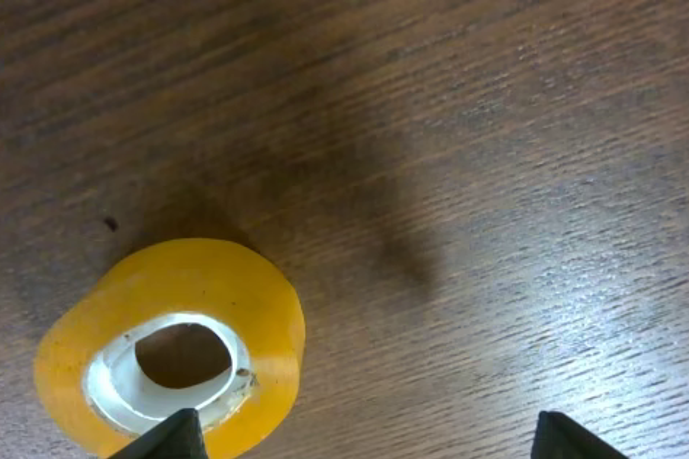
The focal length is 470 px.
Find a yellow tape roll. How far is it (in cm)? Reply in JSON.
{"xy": [204, 282], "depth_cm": 9.6}
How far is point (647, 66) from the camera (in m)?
0.101
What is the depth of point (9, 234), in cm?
10.8
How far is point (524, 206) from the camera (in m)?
0.111
